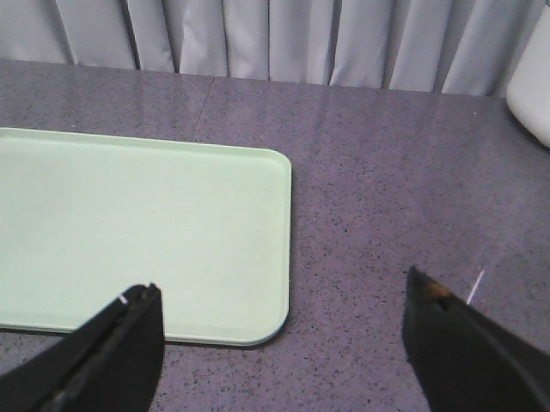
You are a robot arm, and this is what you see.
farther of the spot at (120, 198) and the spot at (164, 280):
spot at (120, 198)
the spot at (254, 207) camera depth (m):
0.44
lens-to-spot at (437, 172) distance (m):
0.52
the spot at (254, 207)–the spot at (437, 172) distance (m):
0.24
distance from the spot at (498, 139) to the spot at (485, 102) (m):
0.12
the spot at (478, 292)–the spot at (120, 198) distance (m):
0.35
